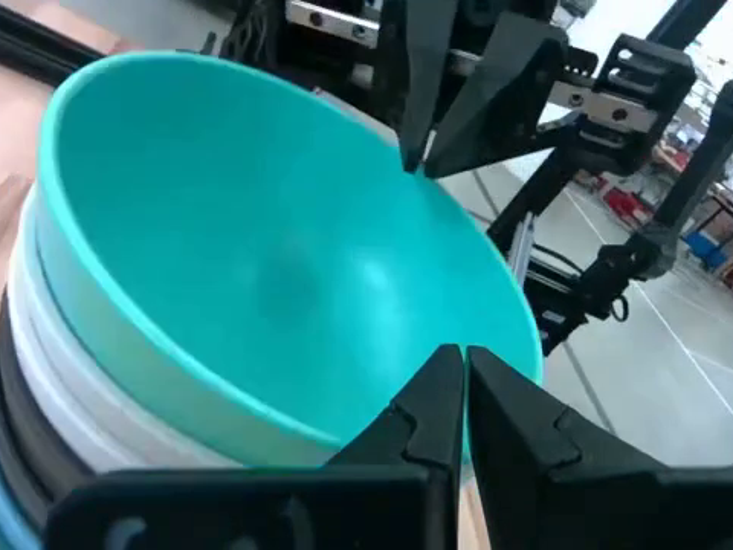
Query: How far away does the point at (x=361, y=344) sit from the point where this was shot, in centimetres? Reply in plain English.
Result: The range from the camera to the point at (x=361, y=344) is 19.3 cm.
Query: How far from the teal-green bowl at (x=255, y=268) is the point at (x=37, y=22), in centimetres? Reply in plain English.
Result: The distance from the point at (x=37, y=22) to the teal-green bowl at (x=255, y=268) is 50.0 cm.
